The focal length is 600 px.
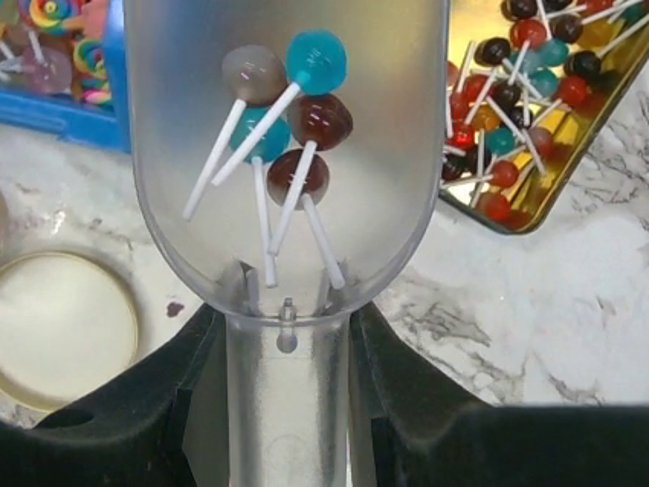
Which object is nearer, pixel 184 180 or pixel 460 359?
pixel 184 180

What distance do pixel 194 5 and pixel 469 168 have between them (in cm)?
21.6

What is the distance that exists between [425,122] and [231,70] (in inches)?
1.43

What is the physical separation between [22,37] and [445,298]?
0.789 ft

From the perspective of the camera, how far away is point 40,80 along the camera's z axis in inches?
10.35

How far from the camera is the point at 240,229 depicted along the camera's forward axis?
111mm

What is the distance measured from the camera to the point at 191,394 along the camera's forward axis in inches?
3.27

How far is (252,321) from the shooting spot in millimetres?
117

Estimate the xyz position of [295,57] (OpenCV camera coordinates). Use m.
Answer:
(-0.005, -0.031, 0.099)

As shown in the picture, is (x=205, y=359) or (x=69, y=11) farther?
(x=69, y=11)

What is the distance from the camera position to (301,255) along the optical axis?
112 millimetres

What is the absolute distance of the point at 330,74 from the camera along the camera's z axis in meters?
0.10

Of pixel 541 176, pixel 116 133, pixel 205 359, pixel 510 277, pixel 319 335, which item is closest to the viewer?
pixel 205 359

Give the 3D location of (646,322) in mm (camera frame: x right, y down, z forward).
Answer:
(178, 44, 331)

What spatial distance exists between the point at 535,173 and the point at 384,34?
0.21 metres

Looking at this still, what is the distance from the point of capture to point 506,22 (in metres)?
0.30

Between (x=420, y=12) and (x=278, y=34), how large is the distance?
0.083 feet

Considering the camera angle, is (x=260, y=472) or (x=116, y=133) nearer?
(x=260, y=472)

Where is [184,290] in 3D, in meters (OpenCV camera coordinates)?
(-0.074, 0.025, 0.315)

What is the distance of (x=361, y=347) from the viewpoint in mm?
104

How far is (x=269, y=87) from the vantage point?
0.10 metres

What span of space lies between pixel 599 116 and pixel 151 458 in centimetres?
26.2

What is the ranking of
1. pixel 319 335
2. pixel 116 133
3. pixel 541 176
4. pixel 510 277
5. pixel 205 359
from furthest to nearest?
1. pixel 510 277
2. pixel 541 176
3. pixel 116 133
4. pixel 319 335
5. pixel 205 359
